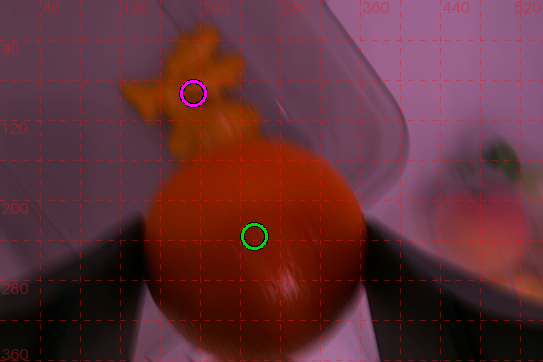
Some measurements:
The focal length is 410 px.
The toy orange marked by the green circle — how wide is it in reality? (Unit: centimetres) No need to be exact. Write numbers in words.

seven centimetres

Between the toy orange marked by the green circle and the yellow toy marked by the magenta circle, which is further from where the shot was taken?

the yellow toy

